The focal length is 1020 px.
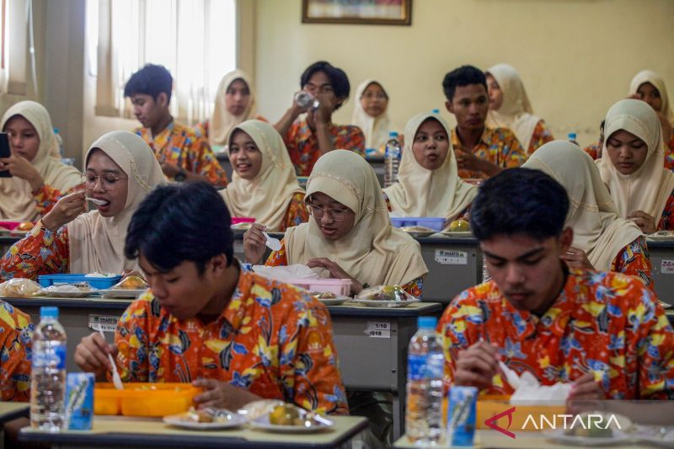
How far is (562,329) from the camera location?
2012mm

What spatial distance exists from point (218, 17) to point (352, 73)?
1.45m

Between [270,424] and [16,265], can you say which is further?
[16,265]

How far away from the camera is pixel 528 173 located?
202 cm

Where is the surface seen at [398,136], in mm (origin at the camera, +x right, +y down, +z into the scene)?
(405, -579, 6676)

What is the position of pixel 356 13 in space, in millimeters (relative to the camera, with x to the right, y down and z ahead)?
(196, -2098, 10117)

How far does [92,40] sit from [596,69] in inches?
205

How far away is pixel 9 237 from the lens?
4371 millimetres

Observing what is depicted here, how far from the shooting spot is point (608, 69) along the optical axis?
9961 mm

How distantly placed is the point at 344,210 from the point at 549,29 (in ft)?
22.6

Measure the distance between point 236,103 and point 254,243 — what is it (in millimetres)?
3847

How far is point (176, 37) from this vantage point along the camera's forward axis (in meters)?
8.56

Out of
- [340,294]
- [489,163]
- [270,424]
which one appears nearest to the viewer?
[270,424]

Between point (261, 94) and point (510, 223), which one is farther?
point (261, 94)

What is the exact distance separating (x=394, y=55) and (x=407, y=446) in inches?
344

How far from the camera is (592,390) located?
1.84m

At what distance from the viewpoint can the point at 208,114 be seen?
30.9ft

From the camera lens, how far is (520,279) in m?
1.96

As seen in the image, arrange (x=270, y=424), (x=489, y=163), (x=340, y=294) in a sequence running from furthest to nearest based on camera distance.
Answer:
(x=489, y=163) > (x=340, y=294) > (x=270, y=424)

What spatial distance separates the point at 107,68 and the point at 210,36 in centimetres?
247

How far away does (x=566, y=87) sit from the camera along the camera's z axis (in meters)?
10.0

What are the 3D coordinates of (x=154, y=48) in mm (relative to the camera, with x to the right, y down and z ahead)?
(-1444, -1394, 8070)

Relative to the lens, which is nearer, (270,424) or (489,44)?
(270,424)
